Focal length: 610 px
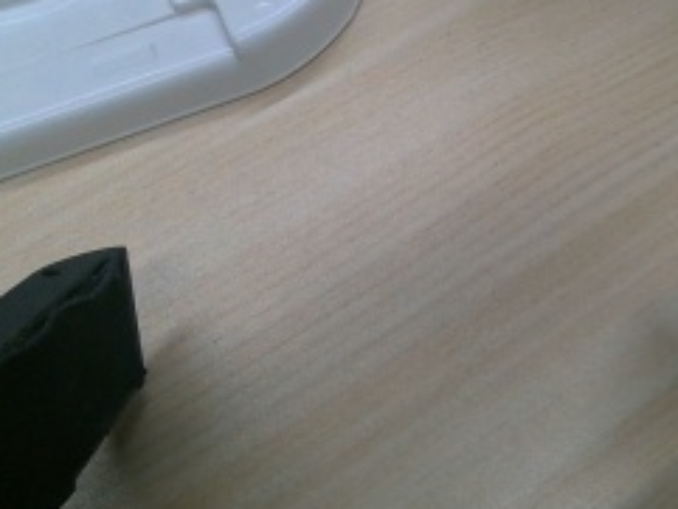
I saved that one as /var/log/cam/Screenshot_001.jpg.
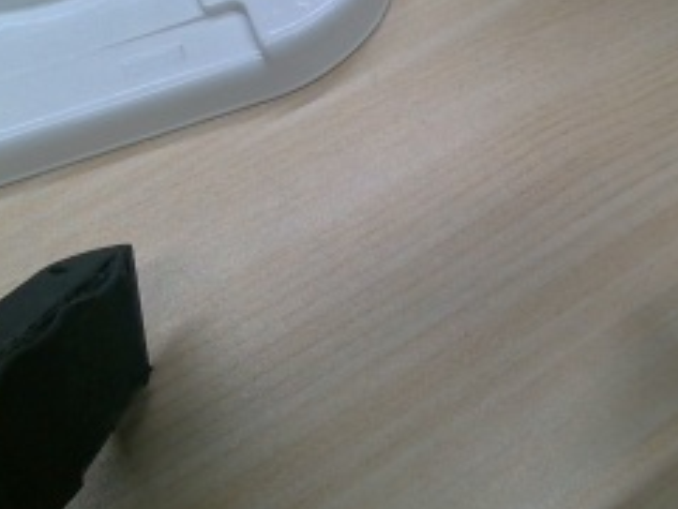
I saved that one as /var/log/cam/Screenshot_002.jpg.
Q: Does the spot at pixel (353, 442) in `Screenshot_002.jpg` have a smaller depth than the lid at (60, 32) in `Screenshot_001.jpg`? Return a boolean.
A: True
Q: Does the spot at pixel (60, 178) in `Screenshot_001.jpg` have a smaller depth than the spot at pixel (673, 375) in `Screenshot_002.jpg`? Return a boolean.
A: False
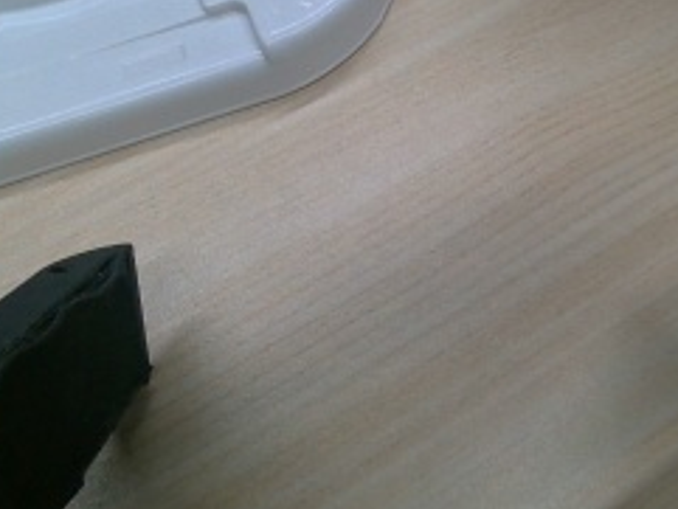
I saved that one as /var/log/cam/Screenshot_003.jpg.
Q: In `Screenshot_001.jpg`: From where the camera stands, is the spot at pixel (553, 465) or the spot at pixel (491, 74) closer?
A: spot at pixel (553, 465)
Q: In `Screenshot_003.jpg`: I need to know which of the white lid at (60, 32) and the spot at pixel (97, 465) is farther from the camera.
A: white lid at (60, 32)
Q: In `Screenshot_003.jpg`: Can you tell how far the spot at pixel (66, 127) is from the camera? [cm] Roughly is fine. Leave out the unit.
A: 11
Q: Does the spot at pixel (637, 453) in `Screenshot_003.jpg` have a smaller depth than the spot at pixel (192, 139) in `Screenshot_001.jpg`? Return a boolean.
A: True
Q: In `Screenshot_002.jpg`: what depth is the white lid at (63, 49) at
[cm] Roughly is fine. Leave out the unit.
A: 12
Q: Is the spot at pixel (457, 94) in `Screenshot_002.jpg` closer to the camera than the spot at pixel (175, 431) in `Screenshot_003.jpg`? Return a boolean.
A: False
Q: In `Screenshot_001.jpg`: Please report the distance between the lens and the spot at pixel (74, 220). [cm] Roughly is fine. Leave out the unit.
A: 11
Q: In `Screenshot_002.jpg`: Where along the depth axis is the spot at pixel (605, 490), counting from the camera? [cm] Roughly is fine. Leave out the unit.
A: 9
